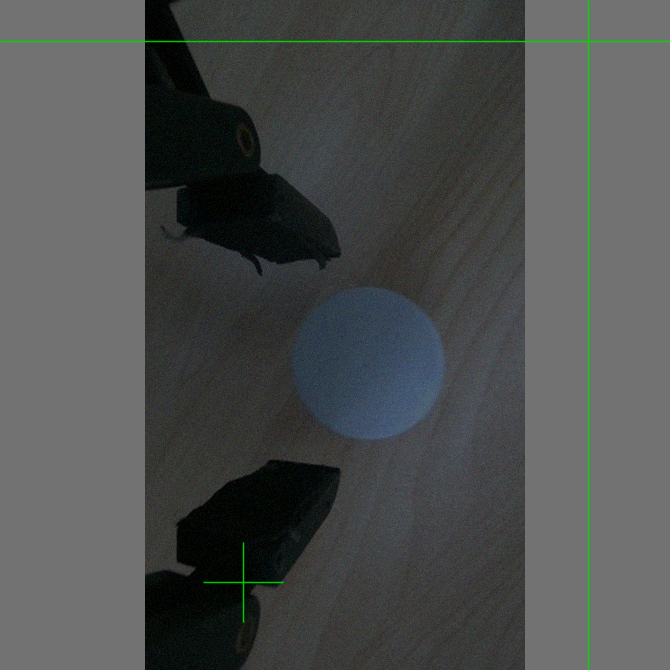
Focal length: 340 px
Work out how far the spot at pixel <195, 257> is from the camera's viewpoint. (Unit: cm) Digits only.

16.1

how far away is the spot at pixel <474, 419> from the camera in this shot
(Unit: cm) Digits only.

13.1

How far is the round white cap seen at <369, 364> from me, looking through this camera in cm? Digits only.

8.9

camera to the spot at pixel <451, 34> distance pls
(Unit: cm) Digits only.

13.3

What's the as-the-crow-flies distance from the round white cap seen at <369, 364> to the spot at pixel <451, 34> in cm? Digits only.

13.7

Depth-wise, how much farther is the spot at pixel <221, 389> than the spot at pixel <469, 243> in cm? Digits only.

2.7

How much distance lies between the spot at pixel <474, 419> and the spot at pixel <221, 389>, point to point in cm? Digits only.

10.9

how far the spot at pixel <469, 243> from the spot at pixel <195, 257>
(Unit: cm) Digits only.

12.1

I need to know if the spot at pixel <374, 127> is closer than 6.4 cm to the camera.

Nope.

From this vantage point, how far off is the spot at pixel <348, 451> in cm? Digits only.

14.4

